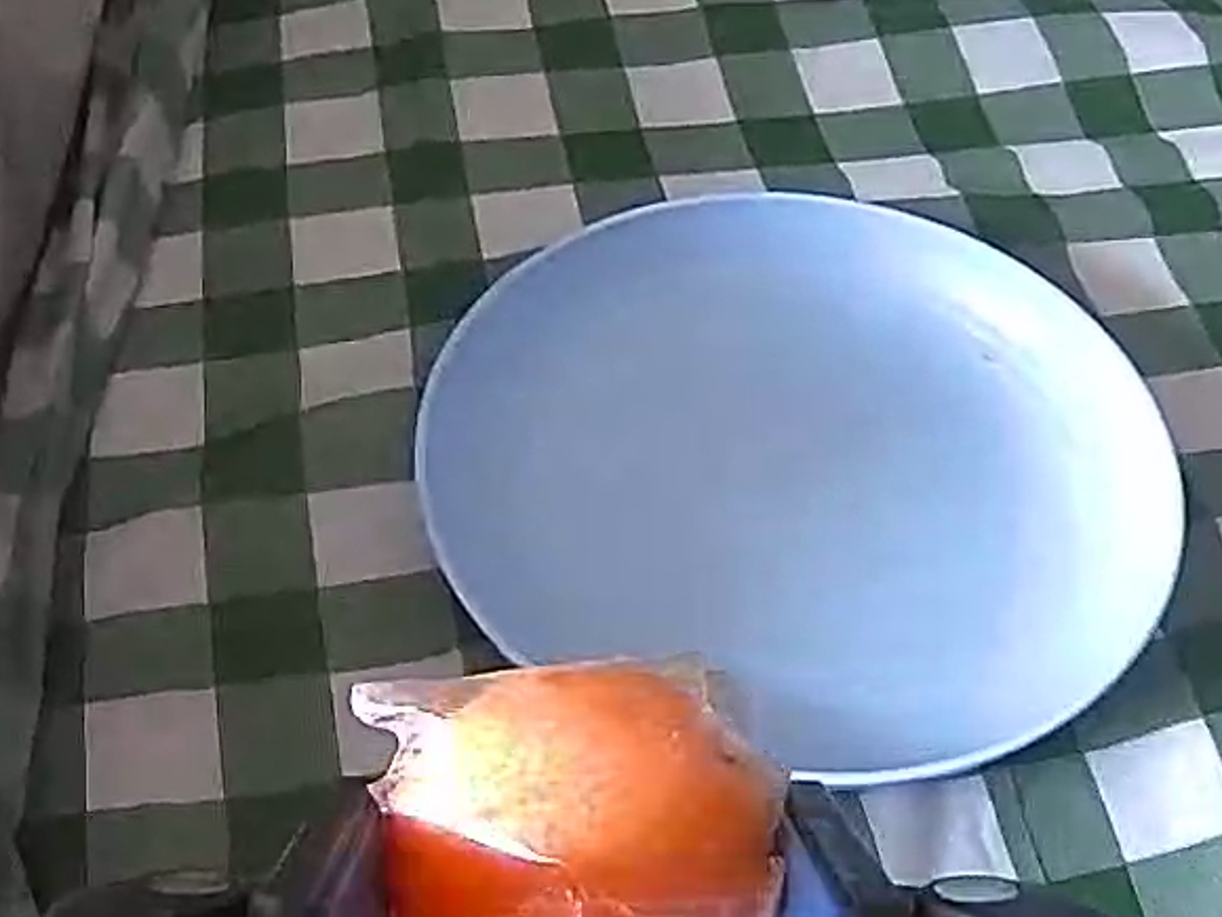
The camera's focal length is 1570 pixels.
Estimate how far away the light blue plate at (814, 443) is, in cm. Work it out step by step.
Actual size ~ 20.0 cm
Edge pixels: (456, 330), (1160, 619)
Apparent size = sqrt((1160 - 456)**2 + (619 - 330)**2) = 761 px
Distance = focal length * actual size / apparent size = 1570 * 20.0 / 761 = 41.3 cm
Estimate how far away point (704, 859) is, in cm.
13.1
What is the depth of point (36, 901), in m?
0.33
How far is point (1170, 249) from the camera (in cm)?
48.7
